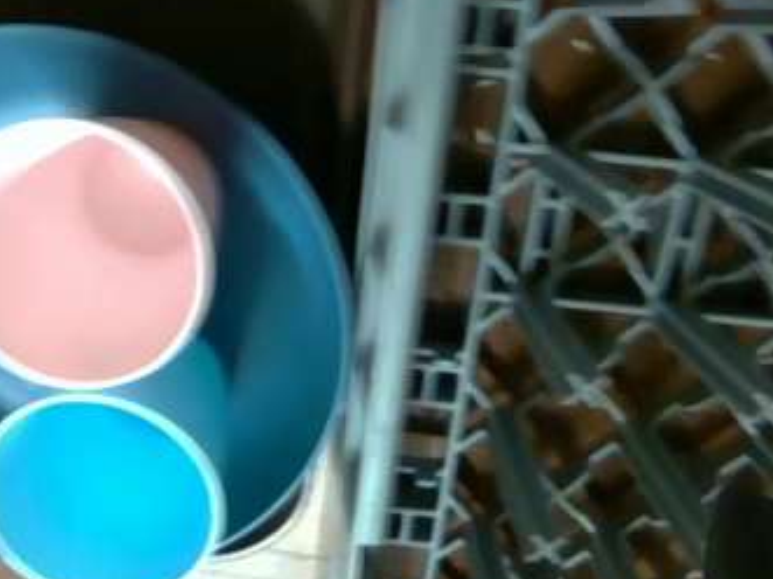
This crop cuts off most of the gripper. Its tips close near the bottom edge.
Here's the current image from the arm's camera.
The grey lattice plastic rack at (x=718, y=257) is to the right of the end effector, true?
yes
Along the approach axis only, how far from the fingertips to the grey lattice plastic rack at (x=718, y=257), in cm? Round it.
19 cm or so.
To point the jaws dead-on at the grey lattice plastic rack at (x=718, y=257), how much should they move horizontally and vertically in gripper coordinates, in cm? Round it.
Move the gripper 15 cm right and 4 cm down.
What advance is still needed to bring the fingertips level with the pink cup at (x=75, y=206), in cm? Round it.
Estimated 19 cm.
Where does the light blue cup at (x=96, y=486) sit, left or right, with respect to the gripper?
I'd say left.
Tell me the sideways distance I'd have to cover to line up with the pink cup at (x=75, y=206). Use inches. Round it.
Maybe 4 in left.
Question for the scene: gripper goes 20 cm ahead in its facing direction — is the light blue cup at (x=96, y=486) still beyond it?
no
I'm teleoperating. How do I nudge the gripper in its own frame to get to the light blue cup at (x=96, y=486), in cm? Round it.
In the gripper's frame, the offset from the fingertips to the light blue cup at (x=96, y=486) is 8 cm left, 11 cm down and 14 cm forward.
